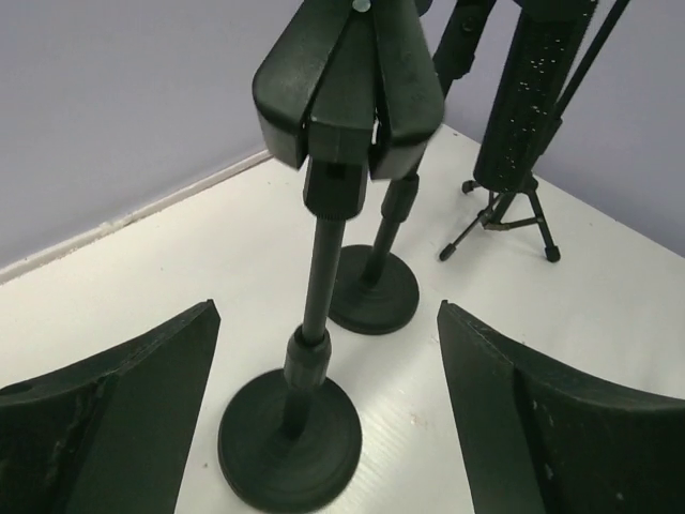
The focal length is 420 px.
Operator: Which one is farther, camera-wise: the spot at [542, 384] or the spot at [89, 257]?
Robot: The spot at [89, 257].
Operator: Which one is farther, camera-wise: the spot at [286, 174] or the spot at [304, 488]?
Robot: The spot at [286, 174].
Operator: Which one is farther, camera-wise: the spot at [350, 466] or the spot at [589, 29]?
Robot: The spot at [589, 29].
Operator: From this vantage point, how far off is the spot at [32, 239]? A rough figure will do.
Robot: 391 millimeters.
